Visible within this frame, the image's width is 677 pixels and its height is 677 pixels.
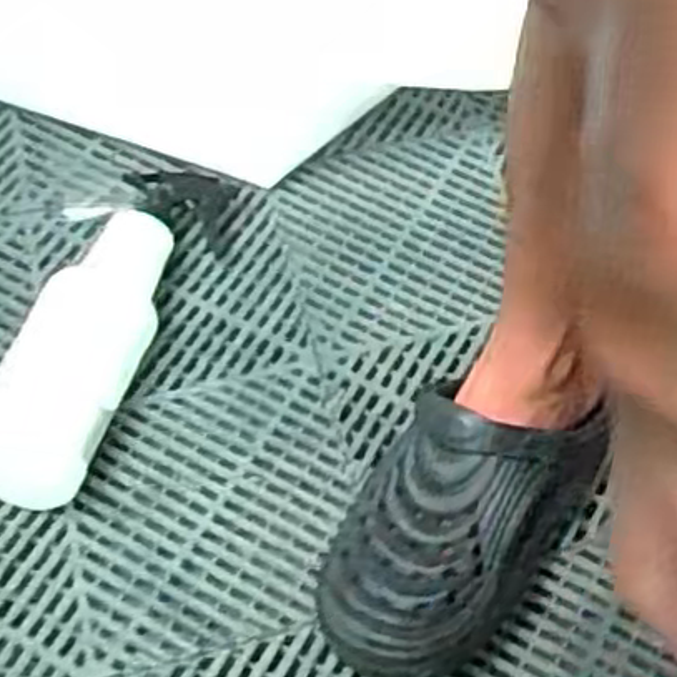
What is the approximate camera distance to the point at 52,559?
834 millimetres

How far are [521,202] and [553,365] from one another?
141mm

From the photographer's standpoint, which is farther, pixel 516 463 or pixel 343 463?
pixel 343 463

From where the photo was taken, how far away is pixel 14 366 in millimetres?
857

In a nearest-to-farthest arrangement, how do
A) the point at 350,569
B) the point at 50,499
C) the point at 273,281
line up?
the point at 350,569, the point at 50,499, the point at 273,281

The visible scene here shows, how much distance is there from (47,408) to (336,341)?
224mm

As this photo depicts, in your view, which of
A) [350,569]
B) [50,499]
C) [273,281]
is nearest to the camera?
[350,569]

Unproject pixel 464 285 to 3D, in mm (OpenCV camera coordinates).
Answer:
(104, -44, 941)

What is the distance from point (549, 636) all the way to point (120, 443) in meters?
0.34

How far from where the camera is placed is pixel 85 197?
996 millimetres

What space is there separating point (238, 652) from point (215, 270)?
0.31 meters

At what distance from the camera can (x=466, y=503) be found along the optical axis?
2.490 feet

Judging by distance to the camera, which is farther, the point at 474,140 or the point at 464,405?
the point at 474,140

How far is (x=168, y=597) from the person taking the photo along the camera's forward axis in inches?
32.43

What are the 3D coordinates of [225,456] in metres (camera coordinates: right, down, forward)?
(-0.083, 0.087, 0.873)

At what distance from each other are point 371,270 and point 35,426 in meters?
0.29

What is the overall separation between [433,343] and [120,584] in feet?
0.97

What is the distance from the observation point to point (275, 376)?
35.91 inches

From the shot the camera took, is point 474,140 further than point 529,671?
Yes

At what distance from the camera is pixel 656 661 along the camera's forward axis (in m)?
0.80

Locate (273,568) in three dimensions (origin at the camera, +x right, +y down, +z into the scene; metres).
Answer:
(-0.045, 0.160, 0.828)

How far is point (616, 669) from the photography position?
0.80m

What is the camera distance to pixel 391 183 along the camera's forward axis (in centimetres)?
100.0
